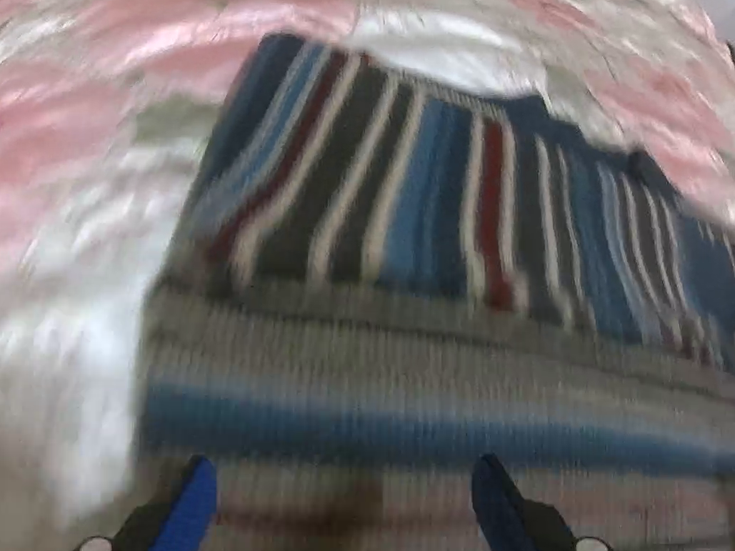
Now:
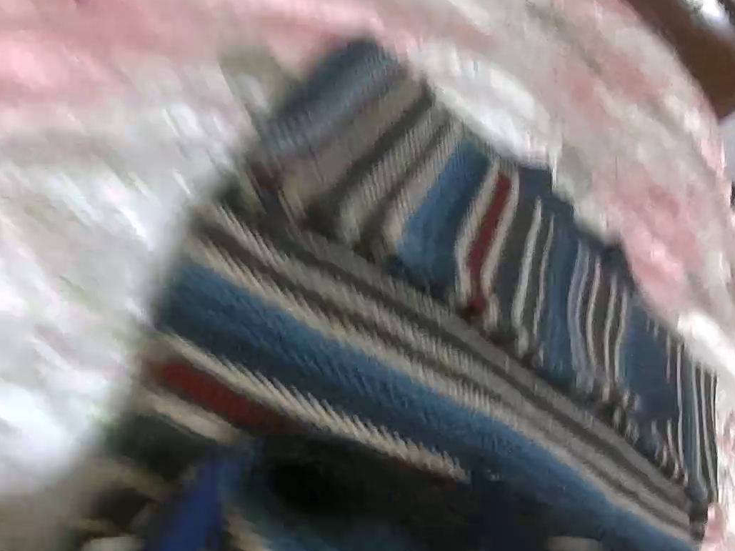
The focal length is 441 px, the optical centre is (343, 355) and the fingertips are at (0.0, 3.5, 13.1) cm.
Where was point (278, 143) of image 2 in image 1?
[221, 199]
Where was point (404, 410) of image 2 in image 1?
[445, 448]
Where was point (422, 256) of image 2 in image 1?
[421, 260]
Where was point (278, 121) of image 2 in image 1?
[218, 172]
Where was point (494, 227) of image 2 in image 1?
[498, 188]
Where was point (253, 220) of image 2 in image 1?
[211, 300]
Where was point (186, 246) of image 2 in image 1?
[147, 357]
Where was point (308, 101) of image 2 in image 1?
[245, 135]
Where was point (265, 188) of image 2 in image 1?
[215, 261]
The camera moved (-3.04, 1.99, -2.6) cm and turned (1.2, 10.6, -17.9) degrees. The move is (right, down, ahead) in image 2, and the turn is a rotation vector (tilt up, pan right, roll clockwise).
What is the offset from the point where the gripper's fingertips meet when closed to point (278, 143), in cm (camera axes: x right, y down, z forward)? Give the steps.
In image 1: (221, 199)
Lens distortion: noticeable, but triangulation still works here
Without the rotation = (221, 199) rotated by (-1.2, -10.6, 17.9) degrees = (187, 156)
Shift in x = 187 − 278 = -91 px
Pixels from centre = 187 − 343 = -156 px
Depth = (focal length × move right − pixels from centre × move ahead) ÷ shift = (441 × (-3.04) − (-156) × (-2.6)) ÷ (-91) = (-1340.64 − 405.6) ÷ (-91) = -1746.24 ÷ (-91) = 19.2 cm
Right of the camera ≈ -3.1 cm
Down from the camera ≈ -10.1 cm
From the fingertips = (right, down, depth) − fingertips = (-3.1, -10.1, 19.2) − (0.0, 3.5, 13.1) = (-3.1, -13.6, 6.1) cm
If I closed now, would that point be between the fingertips? no
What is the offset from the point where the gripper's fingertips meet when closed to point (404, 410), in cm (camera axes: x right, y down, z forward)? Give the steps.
In image 1: (445, 448)
Lens distortion: small
Without the rotation = (445, 448) rotated by (-1.2, -10.6, 17.9) degrees = (329, 470)
Shift in x = 329 − 404 = -75 px
Pixels from centre = 329 − 343 = -14 px
Depth = (focal length × move right − pixels from centre × move ahead) ÷ shift = (441 × (-3.04) − (-14) × (-2.6)) ÷ (-75) = (-1340.64 − 36.4) ÷ (-75) = -1377.04 ÷ (-75) = 18.4 cm
Right of the camera = (x − centre x) × depth ÷ focal length = (404 − 343) × 18.4 ÷ 441 = 2.5 cm
Down from the camera = (y − centre y) × depth ÷ focal length = (410 − 355) × 18.4 ÷ 441 = 2.3 cm
From the fingertips = (right, down, depth) − fingertips = (2.5, 2.3, 18.4) − (0.0, 3.5, 13.1) = (2.5, -1.2, 5.3) cm
If I closed now, would that point be between the fingertips? no
